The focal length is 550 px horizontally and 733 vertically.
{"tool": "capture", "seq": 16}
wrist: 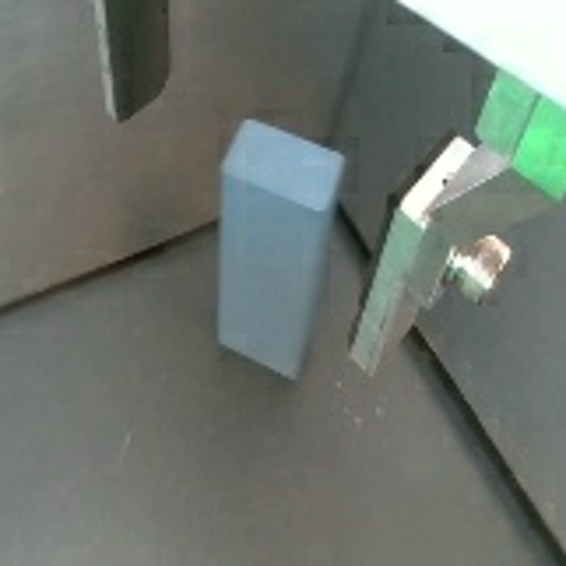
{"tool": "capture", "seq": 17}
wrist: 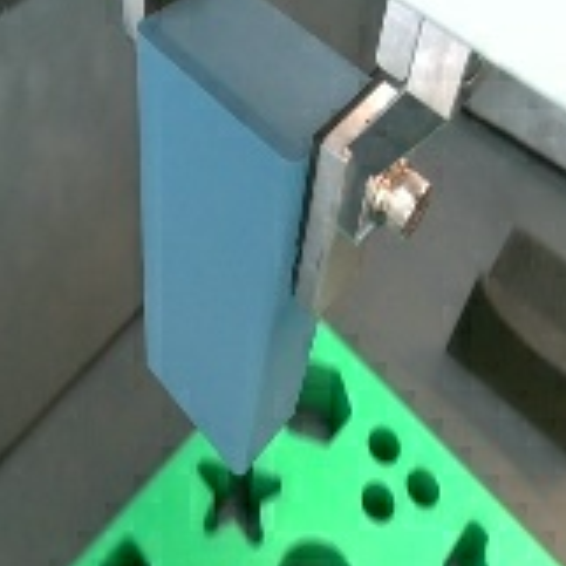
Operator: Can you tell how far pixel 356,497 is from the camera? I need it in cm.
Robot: 36.4 centimetres
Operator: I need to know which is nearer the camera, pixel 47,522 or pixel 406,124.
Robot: pixel 406,124
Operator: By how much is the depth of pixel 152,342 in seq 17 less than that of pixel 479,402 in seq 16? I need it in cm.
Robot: 11.9 centimetres
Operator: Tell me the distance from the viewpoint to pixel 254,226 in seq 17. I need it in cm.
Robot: 12.7 centimetres
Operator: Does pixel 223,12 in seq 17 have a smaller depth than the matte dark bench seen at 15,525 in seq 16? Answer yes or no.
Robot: yes
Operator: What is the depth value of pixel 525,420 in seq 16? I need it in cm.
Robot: 29.6 centimetres
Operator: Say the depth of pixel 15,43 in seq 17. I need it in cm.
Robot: 40.2 centimetres
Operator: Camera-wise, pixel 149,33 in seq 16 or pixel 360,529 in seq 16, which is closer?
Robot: pixel 149,33 in seq 16
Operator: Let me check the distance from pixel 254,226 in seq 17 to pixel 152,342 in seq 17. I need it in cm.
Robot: 7.9 centimetres
